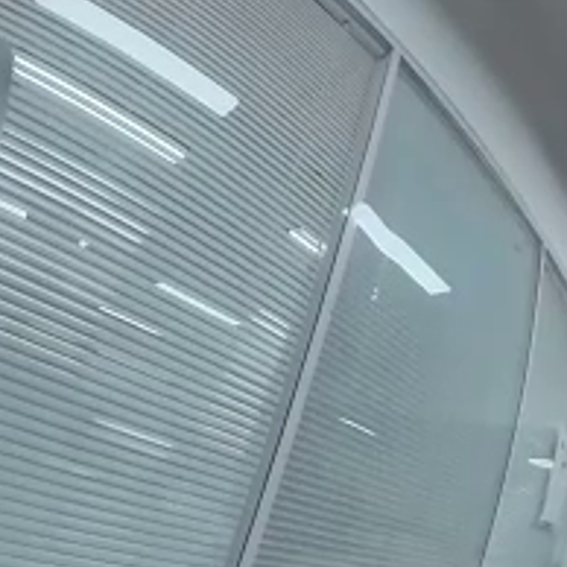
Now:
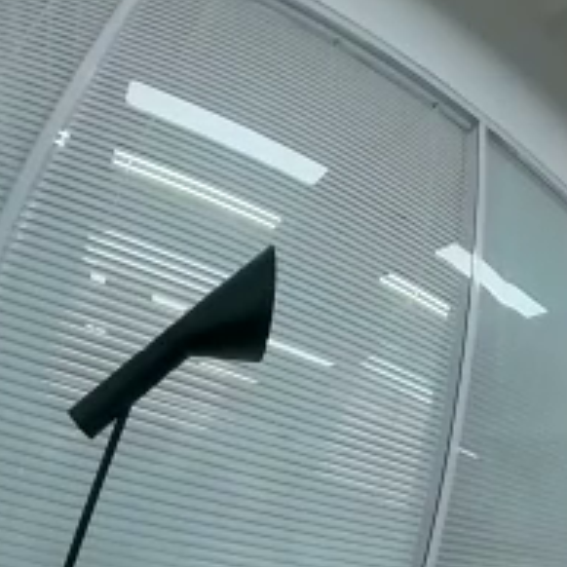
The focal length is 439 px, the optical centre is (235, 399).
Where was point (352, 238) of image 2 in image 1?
[209, 133]
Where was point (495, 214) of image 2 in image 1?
[398, 158]
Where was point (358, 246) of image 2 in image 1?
[214, 144]
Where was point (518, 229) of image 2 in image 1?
[421, 176]
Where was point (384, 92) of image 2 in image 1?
out of view
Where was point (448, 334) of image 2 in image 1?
[315, 266]
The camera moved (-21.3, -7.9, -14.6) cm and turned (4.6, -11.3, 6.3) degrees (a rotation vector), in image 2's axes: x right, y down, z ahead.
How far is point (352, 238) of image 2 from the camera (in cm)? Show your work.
Match in image 1: (209, 133)
Lens distortion: too large to triangulate
Depth ≈ 96.1 cm
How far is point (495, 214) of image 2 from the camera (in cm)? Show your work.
Match in image 1: (398, 158)
Lens distortion: too large to triangulate
Depth ≈ 115.7 cm
